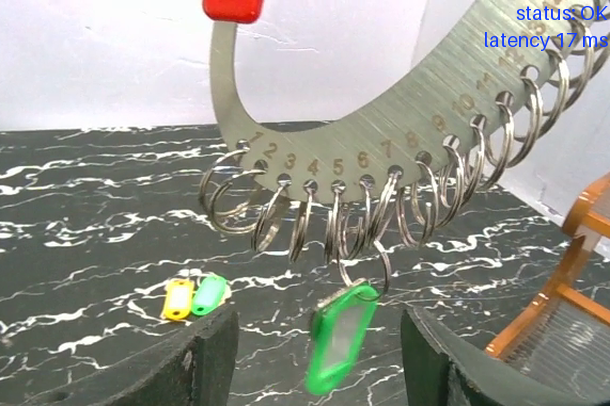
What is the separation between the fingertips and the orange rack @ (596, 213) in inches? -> Around 10.6 inches
